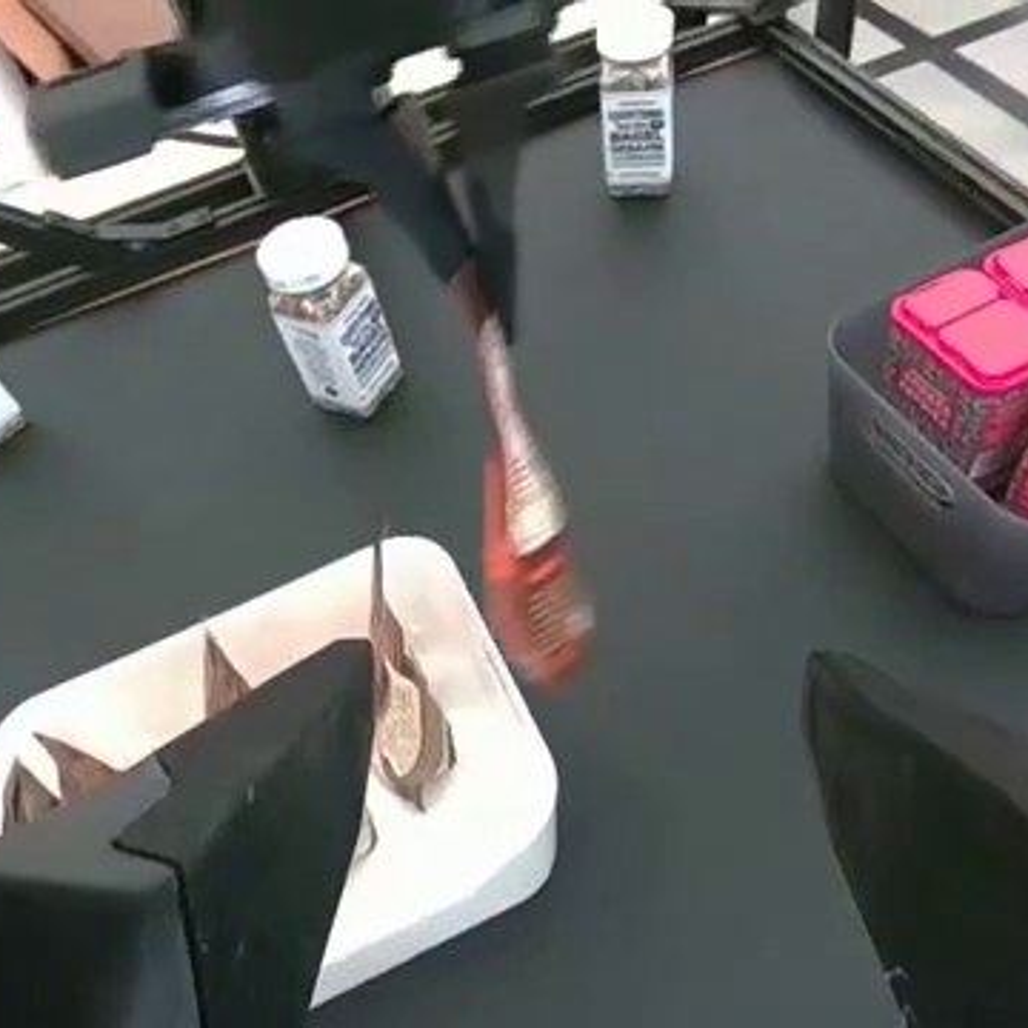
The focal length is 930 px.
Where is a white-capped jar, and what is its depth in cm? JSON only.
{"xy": [324, 298], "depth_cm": 46.8}
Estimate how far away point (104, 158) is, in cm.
21.7
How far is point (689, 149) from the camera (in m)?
0.639
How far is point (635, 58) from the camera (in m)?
0.541
